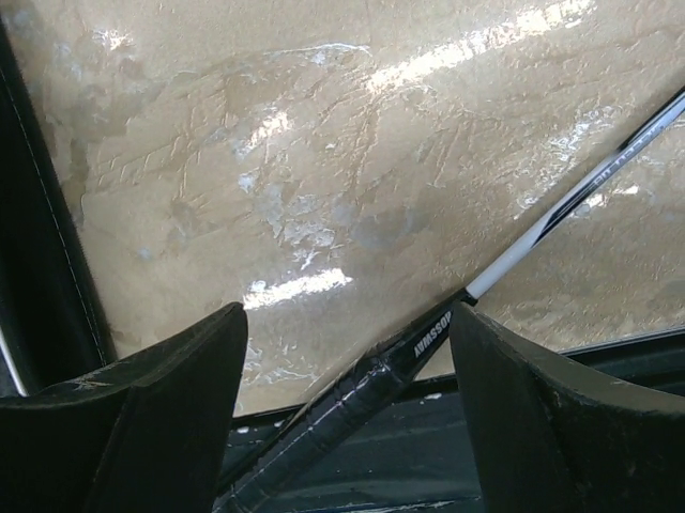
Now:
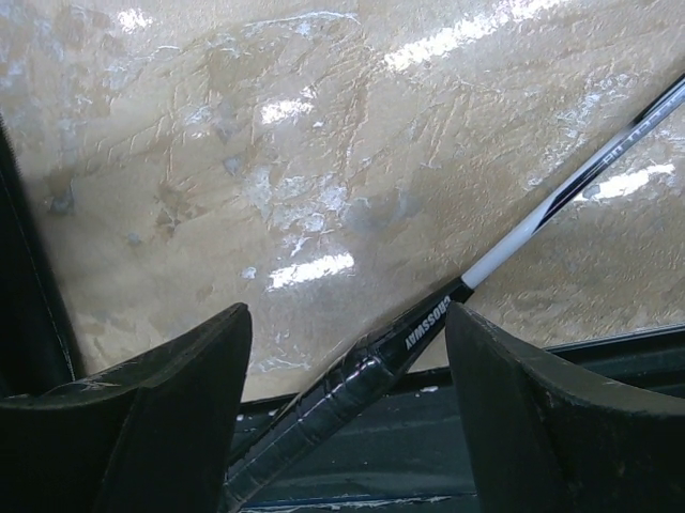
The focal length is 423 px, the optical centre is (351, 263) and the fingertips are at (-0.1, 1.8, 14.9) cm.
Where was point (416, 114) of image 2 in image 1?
[423, 138]
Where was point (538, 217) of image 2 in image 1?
[536, 232]
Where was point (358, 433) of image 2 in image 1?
[363, 442]
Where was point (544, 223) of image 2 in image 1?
[542, 238]
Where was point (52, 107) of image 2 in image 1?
[67, 125]
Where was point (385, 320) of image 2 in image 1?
[392, 330]
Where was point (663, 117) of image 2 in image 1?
[644, 144]
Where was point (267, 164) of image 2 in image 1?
[279, 182]
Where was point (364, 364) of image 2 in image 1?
[374, 372]
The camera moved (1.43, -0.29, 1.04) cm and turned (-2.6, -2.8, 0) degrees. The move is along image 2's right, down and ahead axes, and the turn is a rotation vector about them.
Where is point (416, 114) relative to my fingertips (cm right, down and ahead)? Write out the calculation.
Same point in image 1: (423, 138)
Lens distortion: small
With the camera's turn undone = (423, 138) rotated by (2.6, 2.8, 0) degrees = (446, 115)
Shift in x = 446 - 416 = 30 px
Pixels from centre = 446 - 351 = 95 px
Depth = (focal length * move right - pixels from centre * move ahead) / shift = (423 * 1.43 - 95 * 1.04) / 30 = (604.89 - 98.8) / 30 = 506.09 / 30 = 16.9 cm
Right of the camera = (x - centre x) * depth / focal length = (416 - 351) * 16.9 / 423 = 2.6 cm
Down from the camera = (y - centre y) * depth / focal length = (114 - 263) * 16.9 / 423 = -6.0 cm
Offset = (right, down, depth) - fingertips = (2.6, -6.0, 16.9) - (-0.1, 1.8, 14.9) = (2.7, -7.8, 2.0) cm
Would the fingertips close on that exact spot? no
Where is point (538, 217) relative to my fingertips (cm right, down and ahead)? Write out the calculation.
Same point in image 1: (536, 232)
Lens distortion: small
With the camera's turn undone = (536, 232) rotated by (2.6, 2.8, 0) degrees = (562, 212)
Shift in x = 562 - 538 = 24 px
Pixels from centre = 562 - 351 = 211 px
Depth = (focal length * move right - pixels from centre * move ahead) / shift = (423 * 1.43 - 211 * 1.04) / 24 = (604.89 - 219.44) / 24 = 385.45 / 24 = 16.1 cm
Right of the camera = (x - centre x) * depth / focal length = (538 - 351) * 16.1 / 423 = 7.1 cm
Down from the camera = (y - centre y) * depth / focal length = (217 - 263) * 16.1 / 423 = -1.8 cm
Offset = (right, down, depth) - fingertips = (7.1, -1.8, 16.1) - (-0.1, 1.8, 14.9) = (7.2, -3.6, 1.2) cm
Would the fingertips close on that exact spot? no
